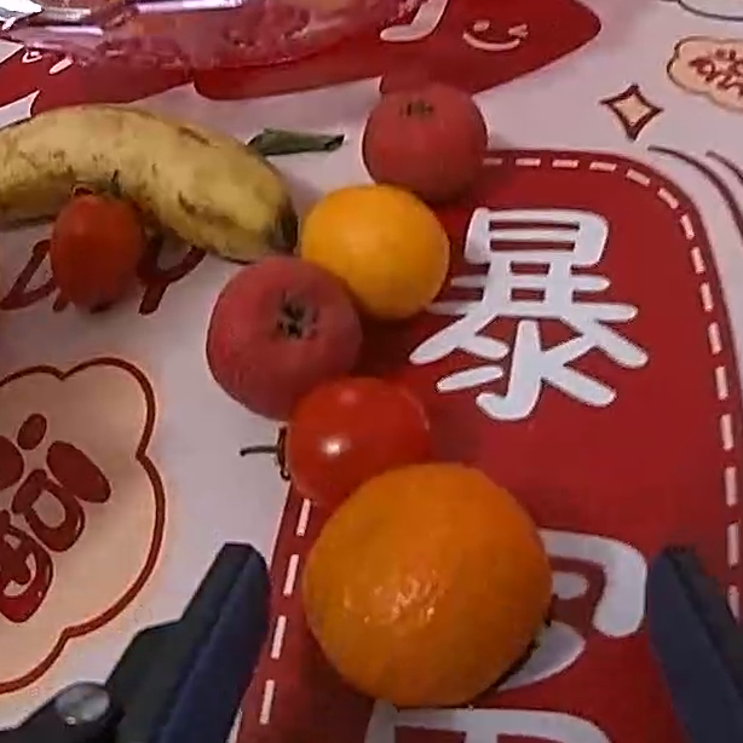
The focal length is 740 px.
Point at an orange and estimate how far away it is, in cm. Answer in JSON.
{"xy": [424, 581], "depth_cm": 10.5}
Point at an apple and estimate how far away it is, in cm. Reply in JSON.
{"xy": [282, 335], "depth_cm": 14.6}
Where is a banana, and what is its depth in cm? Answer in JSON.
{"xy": [188, 177], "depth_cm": 18.3}
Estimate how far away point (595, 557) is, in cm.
13.9
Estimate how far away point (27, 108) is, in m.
0.289
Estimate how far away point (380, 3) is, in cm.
22.0
